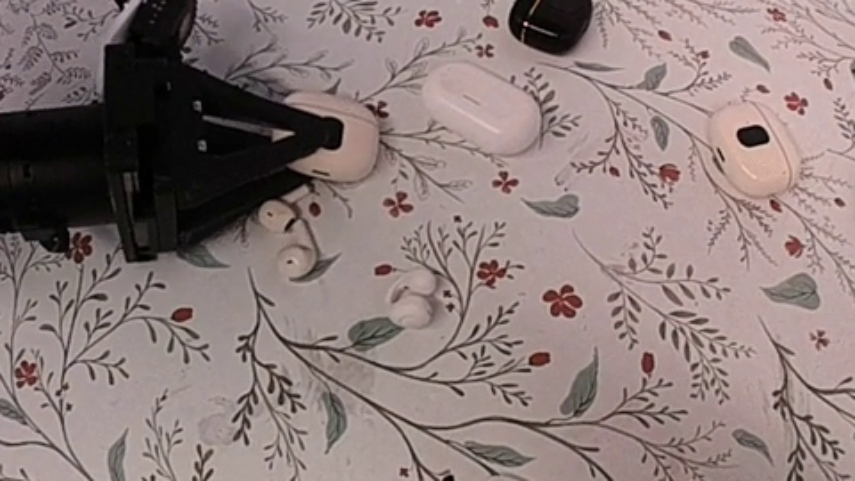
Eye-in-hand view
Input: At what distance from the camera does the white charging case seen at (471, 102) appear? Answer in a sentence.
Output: The range from the camera to the white charging case seen at (471, 102) is 29.7cm.
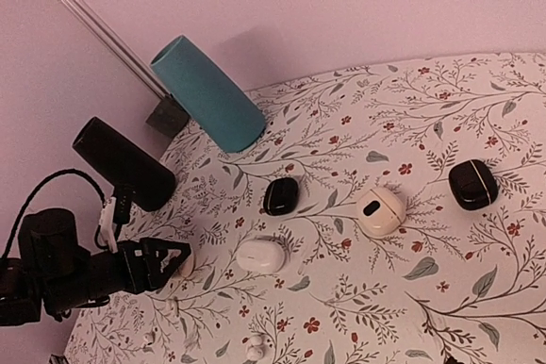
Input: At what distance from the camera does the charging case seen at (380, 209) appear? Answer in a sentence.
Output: The range from the camera to the charging case seen at (380, 209) is 31.2cm.
